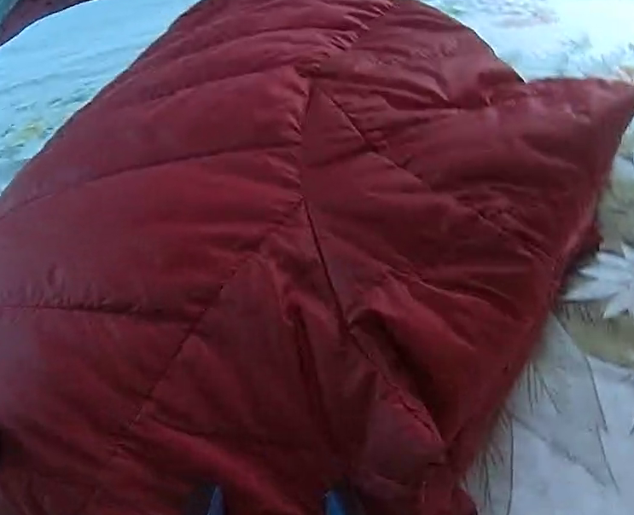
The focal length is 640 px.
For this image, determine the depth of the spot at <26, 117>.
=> 0.452 m.
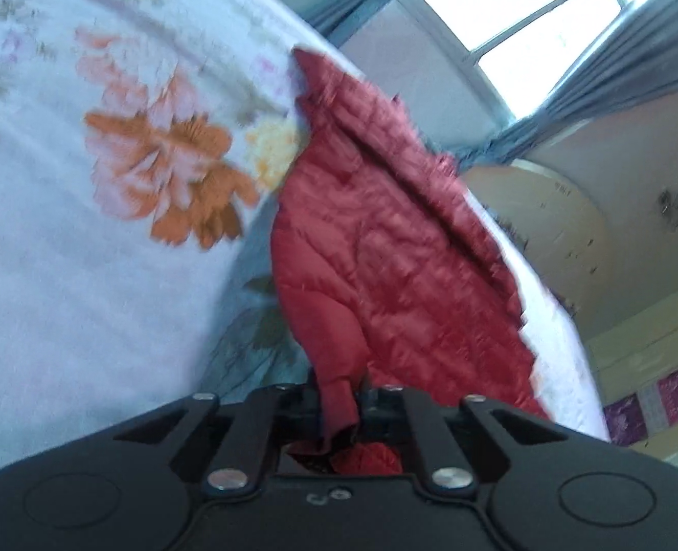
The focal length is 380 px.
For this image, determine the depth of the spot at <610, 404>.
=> 2.380 m.
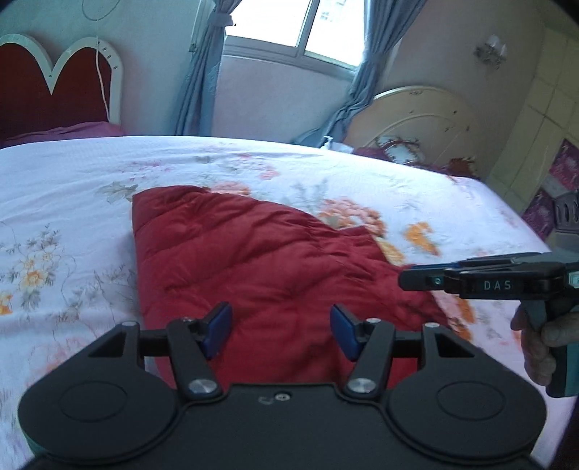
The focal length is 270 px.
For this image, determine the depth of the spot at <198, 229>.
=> 0.219 m.
